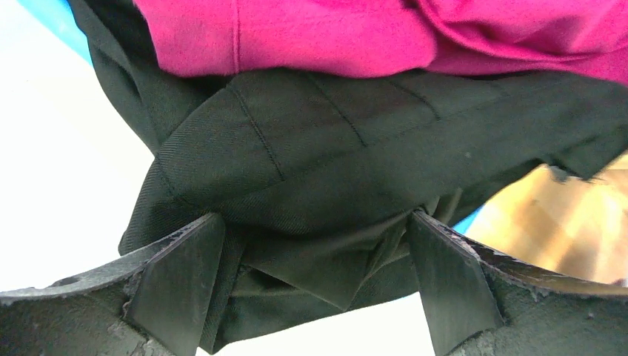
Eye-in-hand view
Does the spot at pixel [517, 105] fall at a range of less than 10 cm from the camera? No.
In terms of depth, which comes first from the camera: the spot at pixel [517, 316] or the magenta garment at [296, 37]? The spot at pixel [517, 316].
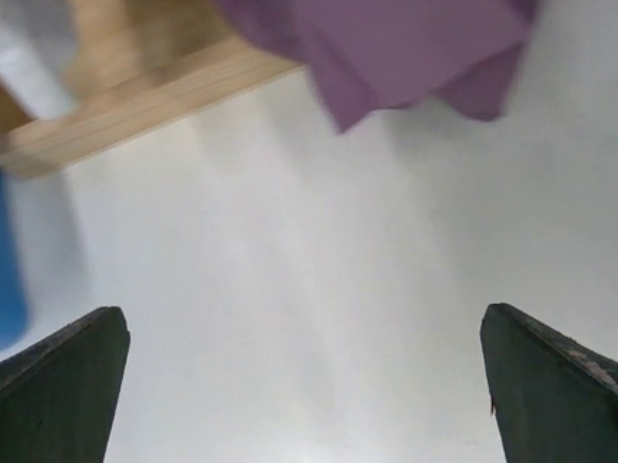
Does the spot at pixel [274, 91] fall at a range of less than 22 cm from the camera? No.
In terms of depth, which comes first from the camera: the spot at pixel [344, 3] or the spot at pixel [86, 310]? The spot at pixel [344, 3].
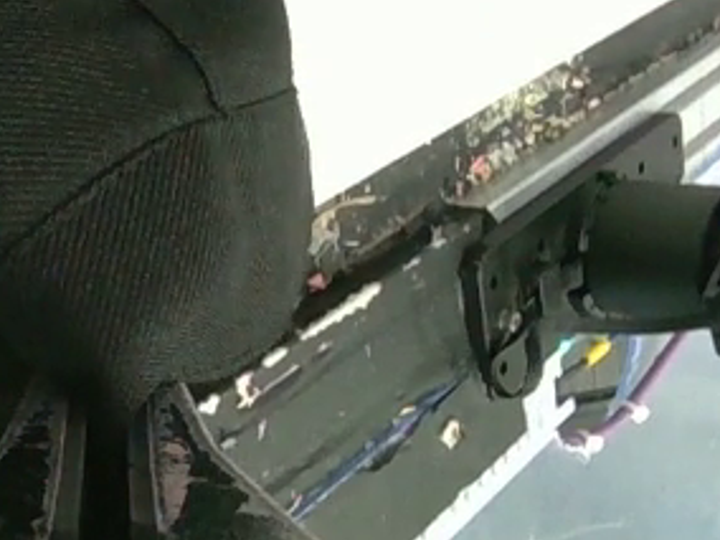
Does the spot at pixel [351, 325] fall at a range of less than 64 cm from the camera? Yes.
In terms of depth, which comes first from the camera: the spot at pixel [72, 87] or the spot at pixel [624, 8]? The spot at pixel [72, 87].
